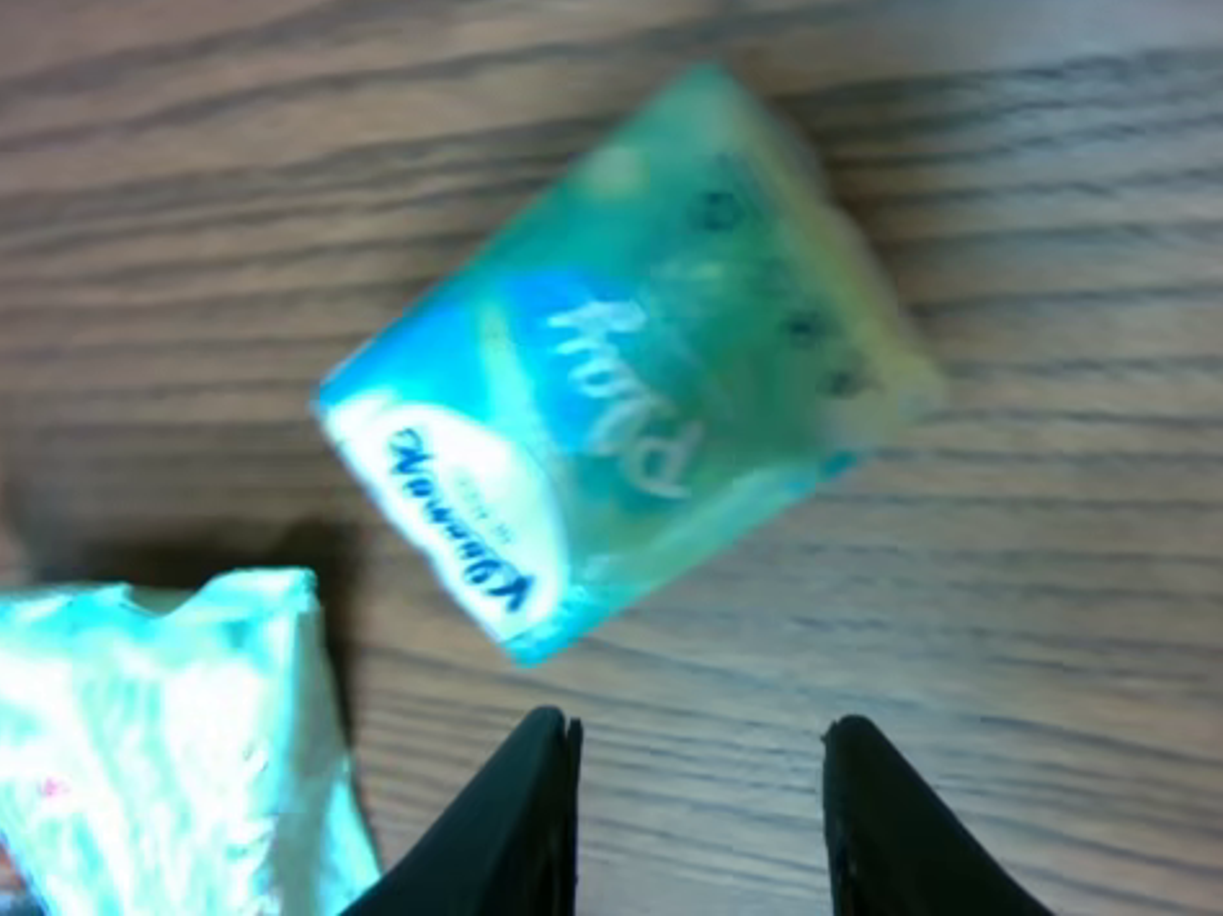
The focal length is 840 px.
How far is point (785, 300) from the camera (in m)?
0.098
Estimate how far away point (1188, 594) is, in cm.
13.3
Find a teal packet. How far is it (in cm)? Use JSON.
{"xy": [661, 362], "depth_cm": 10.2}
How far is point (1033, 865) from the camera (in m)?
0.154
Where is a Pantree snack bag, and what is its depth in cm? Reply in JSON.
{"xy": [127, 708], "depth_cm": 13.6}
